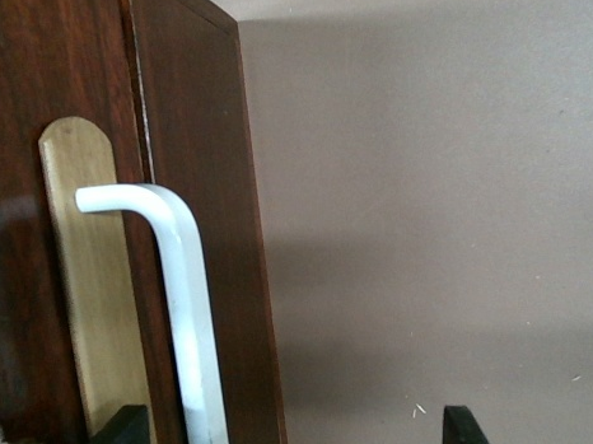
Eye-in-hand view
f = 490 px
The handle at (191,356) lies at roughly 14.4 cm from the camera.
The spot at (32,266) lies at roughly 13.6 cm from the camera.
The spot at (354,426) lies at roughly 29.7 cm from the camera.
